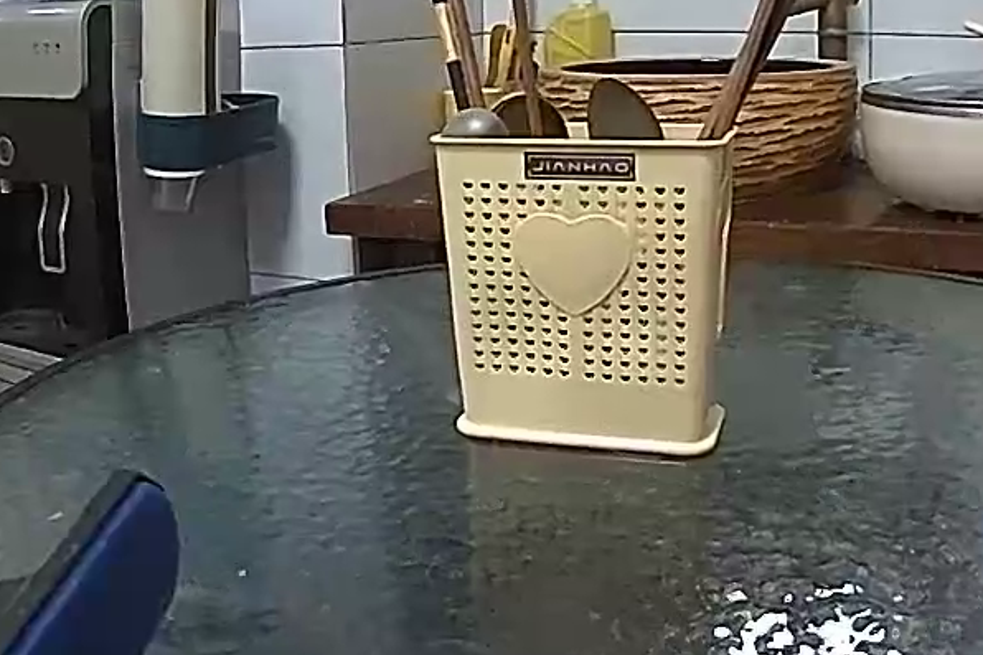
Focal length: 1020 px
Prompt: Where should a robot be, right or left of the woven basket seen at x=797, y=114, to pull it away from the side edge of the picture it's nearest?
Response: Left.

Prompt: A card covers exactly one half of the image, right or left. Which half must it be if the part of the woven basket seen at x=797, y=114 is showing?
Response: Left.

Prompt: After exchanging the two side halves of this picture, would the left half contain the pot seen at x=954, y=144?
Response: Yes.

